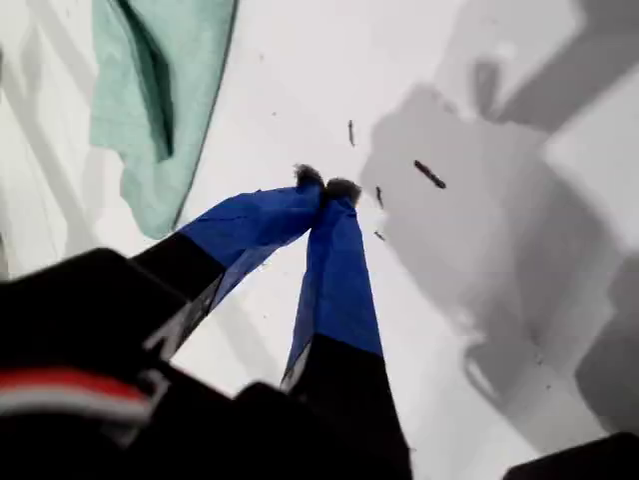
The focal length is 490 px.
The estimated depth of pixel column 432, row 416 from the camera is 225 mm.
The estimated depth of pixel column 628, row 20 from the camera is 135 mm.
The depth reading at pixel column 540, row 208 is 168 mm.
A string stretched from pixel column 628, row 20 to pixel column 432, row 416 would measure 170 mm.
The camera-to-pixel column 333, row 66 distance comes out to 212 mm.
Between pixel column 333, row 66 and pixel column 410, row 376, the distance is 144 mm.
